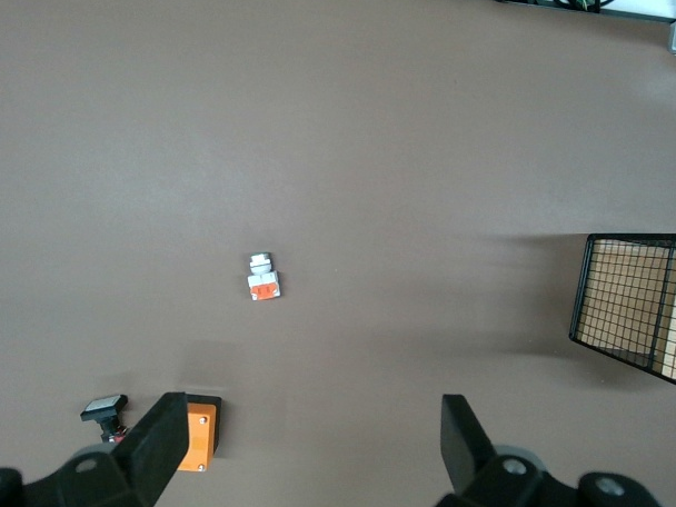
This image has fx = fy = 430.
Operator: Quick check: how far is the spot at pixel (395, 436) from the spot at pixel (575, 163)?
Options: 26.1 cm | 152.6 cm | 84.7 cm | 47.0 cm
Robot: 47.0 cm
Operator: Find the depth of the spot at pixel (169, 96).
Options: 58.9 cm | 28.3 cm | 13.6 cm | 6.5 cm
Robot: 58.9 cm
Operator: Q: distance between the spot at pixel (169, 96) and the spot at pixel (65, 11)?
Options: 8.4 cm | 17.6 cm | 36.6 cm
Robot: 17.6 cm
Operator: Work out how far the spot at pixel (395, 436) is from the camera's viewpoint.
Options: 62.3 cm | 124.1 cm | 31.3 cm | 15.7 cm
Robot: 62.3 cm
